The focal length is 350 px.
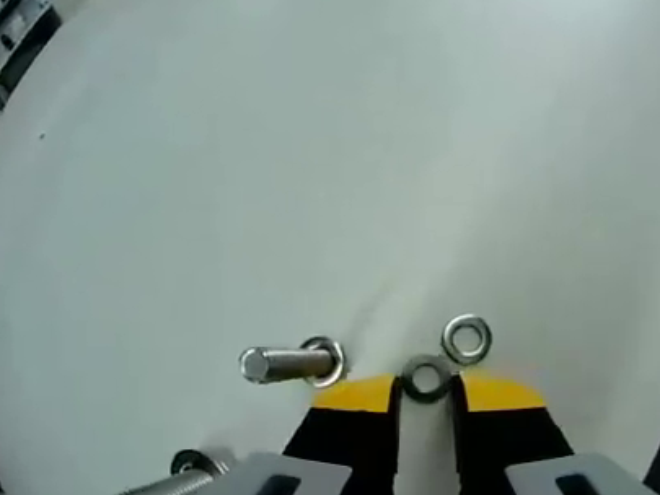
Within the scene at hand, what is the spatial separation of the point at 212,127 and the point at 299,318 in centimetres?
13.0

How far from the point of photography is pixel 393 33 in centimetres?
18.6

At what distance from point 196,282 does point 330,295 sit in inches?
2.86

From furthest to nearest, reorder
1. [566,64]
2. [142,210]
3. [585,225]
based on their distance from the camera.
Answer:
[142,210] → [566,64] → [585,225]

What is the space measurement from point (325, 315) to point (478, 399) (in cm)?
7.6

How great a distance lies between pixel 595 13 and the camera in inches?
6.06

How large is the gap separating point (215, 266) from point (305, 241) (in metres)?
0.05

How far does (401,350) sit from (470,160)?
9.1 cm

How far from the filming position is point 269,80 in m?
0.20

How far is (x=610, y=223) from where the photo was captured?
0.386ft

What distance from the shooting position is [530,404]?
7.4 centimetres

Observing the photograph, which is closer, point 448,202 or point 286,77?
point 448,202

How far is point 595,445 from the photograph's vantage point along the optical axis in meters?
0.09

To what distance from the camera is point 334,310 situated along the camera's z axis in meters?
0.14

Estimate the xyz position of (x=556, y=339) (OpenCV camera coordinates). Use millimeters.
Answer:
(88, 39, 114)

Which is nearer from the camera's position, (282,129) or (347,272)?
(347,272)

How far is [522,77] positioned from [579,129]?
4.5 centimetres

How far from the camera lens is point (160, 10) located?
308 mm

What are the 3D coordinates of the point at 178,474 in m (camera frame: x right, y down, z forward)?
(-0.070, 0.093, 0.112)

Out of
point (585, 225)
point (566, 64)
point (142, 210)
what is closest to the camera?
point (585, 225)

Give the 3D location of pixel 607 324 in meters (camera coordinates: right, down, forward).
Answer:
(0.112, 0.036, 0.107)

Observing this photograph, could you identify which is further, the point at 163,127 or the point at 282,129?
the point at 163,127

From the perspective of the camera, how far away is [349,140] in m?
0.17
